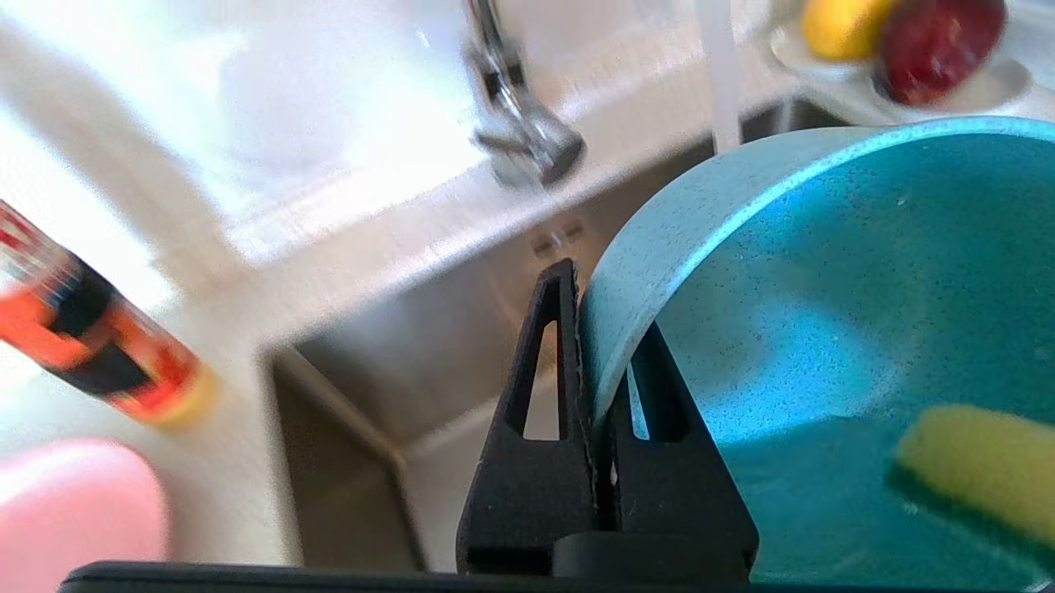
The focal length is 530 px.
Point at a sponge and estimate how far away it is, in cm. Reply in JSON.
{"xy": [976, 451], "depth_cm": 13.0}
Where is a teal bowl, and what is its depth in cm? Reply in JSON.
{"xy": [833, 262], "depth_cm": 14.5}
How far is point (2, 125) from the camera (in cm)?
33.2
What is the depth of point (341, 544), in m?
0.337
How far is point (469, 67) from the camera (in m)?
0.392
